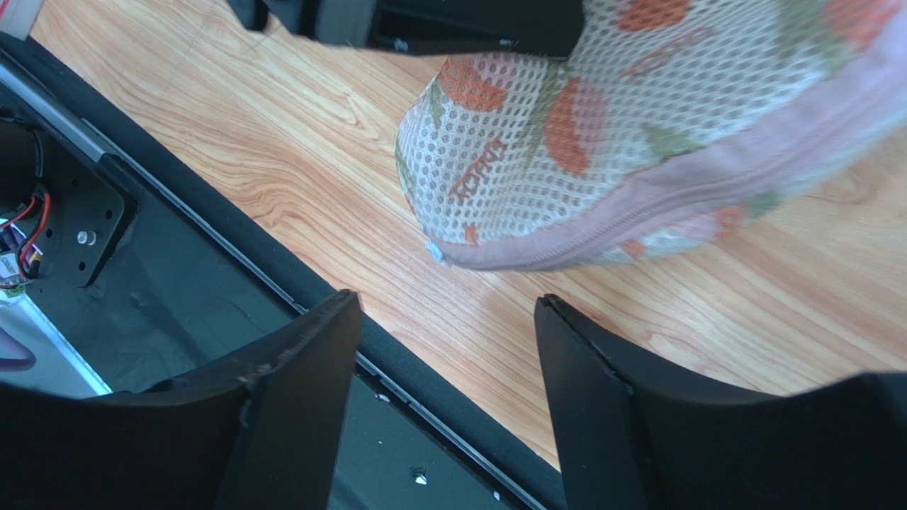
(1) Looking at the image, does the bag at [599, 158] sit to the right of the end effector?
Solution: Yep.
(2) How far forward of the tool tip is the bag, along the tool axis (centimetres)? Reply in plain English.
Solution: The forward distance from the fingertips along the gripper's axis to the bag is 1.4 centimeters.
